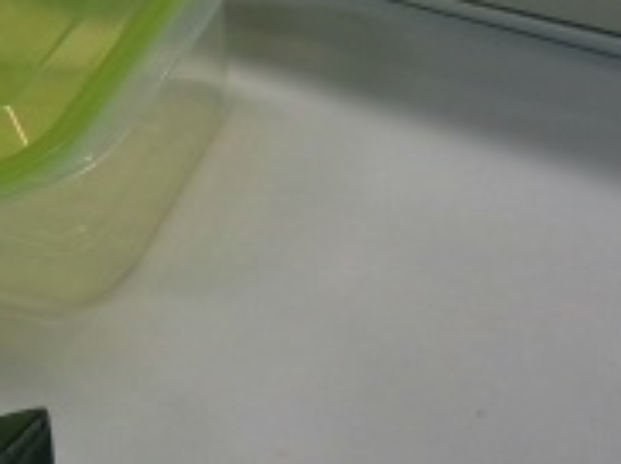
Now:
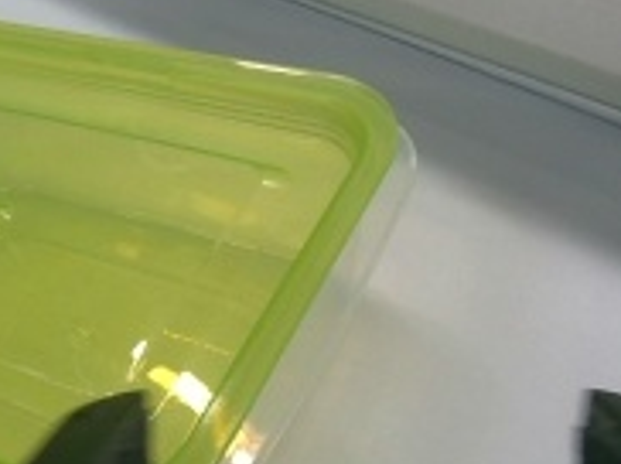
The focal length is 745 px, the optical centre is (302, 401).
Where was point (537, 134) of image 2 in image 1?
[390, 35]
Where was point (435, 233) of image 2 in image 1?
[295, 132]
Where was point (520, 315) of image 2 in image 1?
[380, 195]
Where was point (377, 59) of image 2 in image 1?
out of view
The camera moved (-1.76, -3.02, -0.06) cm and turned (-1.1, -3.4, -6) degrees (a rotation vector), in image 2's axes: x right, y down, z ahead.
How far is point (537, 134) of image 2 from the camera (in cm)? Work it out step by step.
Same point in image 1: (390, 35)
Lens distortion: small
With the camera's turn undone = (390, 35) rotated by (1.1, 3.4, 6) degrees = (476, 27)
Parallax in y = 27 − 134 = -107 px
Pixels from centre = 27 − 401 = -374 px
Depth = (focal length × move down − pixels from centre × move ahead) / parallax = (745 × (-3.02) − (-374) × (-0.06)) / (-107) = (-2249.9 − 22.44) / (-107) = -2272.34 / (-107) = 21.2 cm
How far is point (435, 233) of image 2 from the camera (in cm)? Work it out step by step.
Same point in image 1: (295, 132)
Lens distortion: small
With the camera's turn undone = (295, 132) rotated by (1.1, 3.4, 6) degrees = (368, 118)
Parallax in y = 118 − 233 = -115 px
Pixels from centre = 118 − 401 = -283 px
Depth = (focal length × move down − pixels from centre × move ahead) / parallax = (745 × (-3.02) − (-283) × (-0.06)) / (-115) = (-2249.9 − 16.98) / (-115) = -2266.88 / (-115) = 19.7 cm
